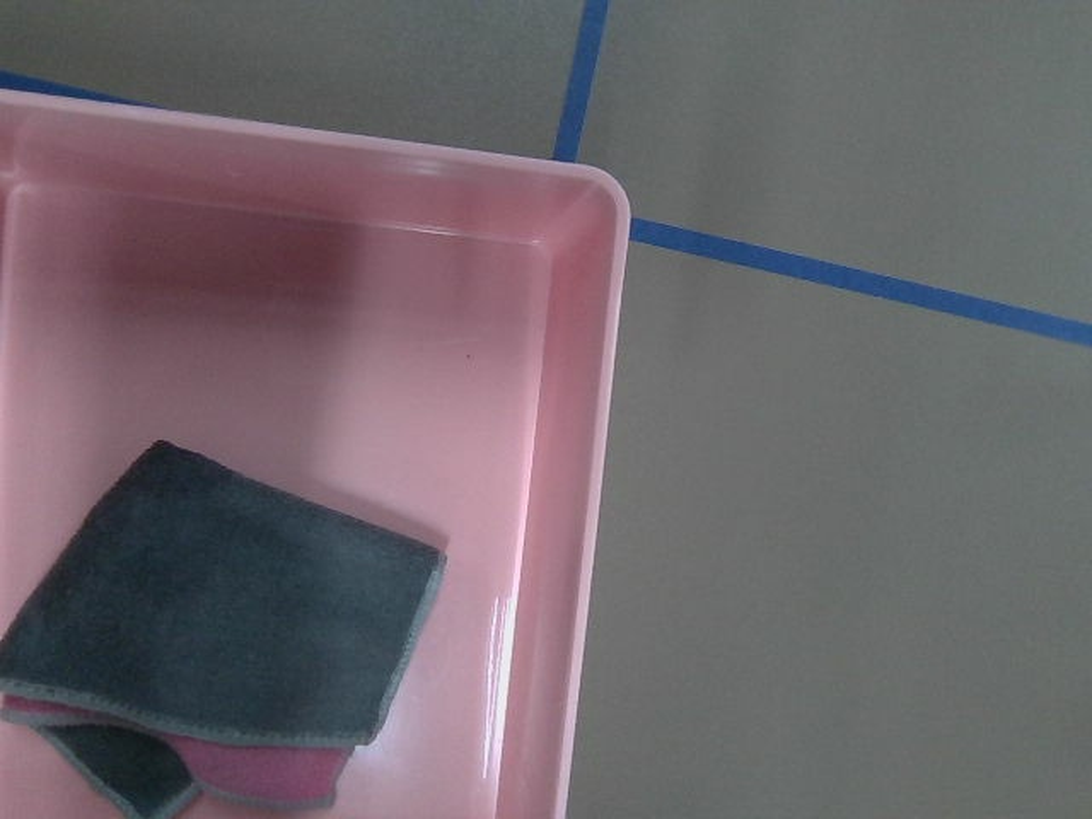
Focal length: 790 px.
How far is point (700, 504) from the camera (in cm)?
35.9
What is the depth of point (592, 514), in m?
0.250
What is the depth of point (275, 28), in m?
0.322
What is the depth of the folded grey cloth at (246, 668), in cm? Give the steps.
True span ≈ 14.8 cm
Edge pixels: (38, 586), (383, 722)
Span in pixels = √((383 - 38)² + (722 - 586)²) = 371 px
Depth = focal length × true span / span in pixels = 790 × 14.8 / 371 = 31.5 cm
